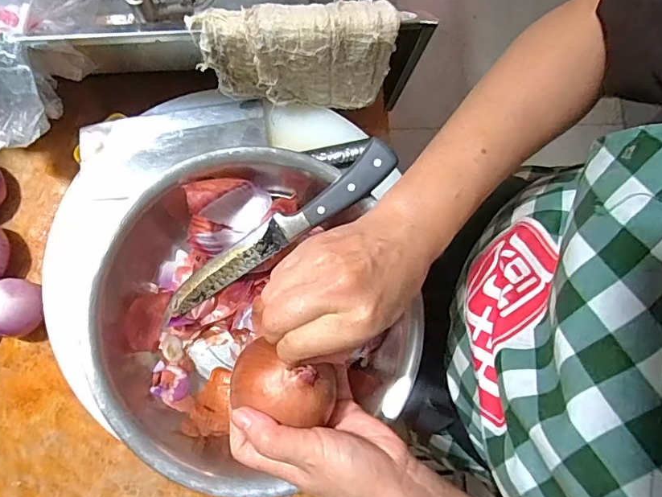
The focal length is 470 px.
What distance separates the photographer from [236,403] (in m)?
0.305

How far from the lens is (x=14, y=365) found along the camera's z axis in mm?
539

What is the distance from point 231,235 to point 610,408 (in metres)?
0.334

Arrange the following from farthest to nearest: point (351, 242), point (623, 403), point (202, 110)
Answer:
point (202, 110), point (351, 242), point (623, 403)

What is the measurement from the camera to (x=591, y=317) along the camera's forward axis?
0.805ft

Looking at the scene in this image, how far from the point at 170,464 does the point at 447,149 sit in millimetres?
332

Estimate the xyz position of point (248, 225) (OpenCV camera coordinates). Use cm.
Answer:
(-8.2, -2.3, 45.8)

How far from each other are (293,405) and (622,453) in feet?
0.557

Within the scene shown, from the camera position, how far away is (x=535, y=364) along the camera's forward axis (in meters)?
0.287

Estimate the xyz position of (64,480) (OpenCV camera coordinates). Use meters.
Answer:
(-0.310, 0.270, 0.532)

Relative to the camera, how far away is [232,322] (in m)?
0.461

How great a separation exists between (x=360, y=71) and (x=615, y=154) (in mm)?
265

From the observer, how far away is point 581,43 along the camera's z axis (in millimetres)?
313

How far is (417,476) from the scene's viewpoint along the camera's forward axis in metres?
0.309

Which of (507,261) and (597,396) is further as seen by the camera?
(507,261)

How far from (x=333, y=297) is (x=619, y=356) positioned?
0.134 meters

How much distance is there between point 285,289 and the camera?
27.3cm

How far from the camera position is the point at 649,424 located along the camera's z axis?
21.0 centimetres

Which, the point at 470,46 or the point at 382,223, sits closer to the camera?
the point at 382,223

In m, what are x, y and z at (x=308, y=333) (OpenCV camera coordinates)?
(-0.013, 0.047, 0.263)

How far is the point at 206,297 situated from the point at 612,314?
0.341 metres

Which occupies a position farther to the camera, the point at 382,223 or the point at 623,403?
the point at 382,223

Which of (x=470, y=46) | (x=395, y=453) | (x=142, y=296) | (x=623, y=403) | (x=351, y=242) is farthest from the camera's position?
(x=470, y=46)
